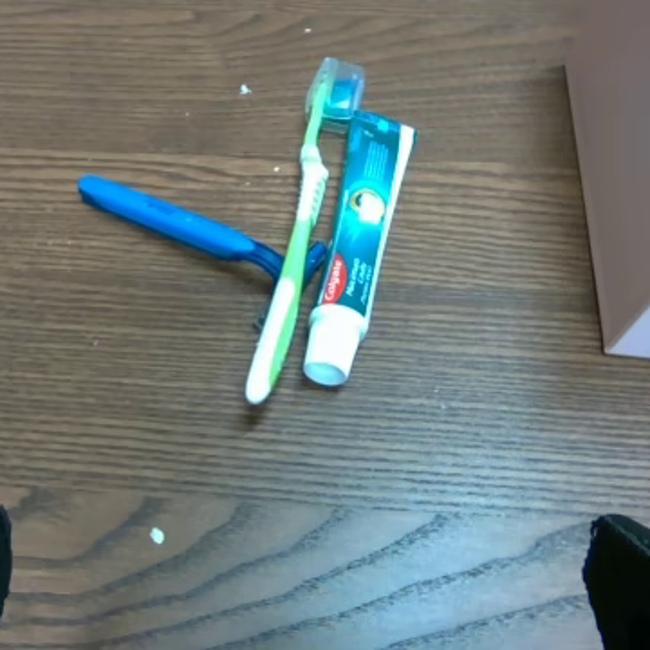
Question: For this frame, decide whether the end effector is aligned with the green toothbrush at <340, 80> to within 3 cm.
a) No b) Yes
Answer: a

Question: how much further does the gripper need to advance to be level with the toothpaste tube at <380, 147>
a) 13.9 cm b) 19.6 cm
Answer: b

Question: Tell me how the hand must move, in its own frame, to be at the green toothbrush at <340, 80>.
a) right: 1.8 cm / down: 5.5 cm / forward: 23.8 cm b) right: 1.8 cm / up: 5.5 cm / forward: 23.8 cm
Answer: b

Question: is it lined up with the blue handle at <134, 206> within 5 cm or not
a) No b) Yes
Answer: a

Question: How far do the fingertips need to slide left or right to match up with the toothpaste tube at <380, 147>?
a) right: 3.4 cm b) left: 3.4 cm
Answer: a

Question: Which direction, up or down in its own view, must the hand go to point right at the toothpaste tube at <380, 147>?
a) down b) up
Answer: b

